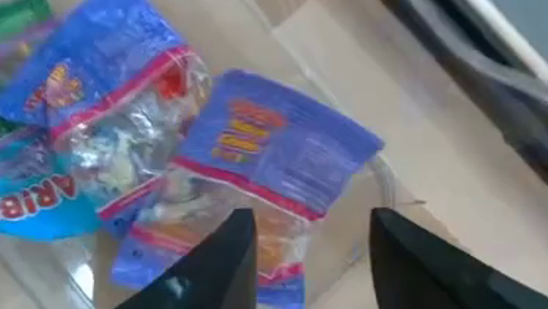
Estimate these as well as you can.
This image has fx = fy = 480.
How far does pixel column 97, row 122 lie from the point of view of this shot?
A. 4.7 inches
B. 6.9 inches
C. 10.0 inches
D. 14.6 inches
B.
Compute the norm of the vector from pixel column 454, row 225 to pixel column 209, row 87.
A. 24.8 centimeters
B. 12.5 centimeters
B.
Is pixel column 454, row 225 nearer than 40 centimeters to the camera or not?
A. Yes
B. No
A.
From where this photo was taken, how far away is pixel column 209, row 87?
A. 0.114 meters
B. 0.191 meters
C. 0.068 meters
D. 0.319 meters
B.
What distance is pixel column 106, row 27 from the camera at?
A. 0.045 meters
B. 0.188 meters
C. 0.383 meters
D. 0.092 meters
B.
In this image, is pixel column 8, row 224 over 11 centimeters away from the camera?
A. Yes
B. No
A.
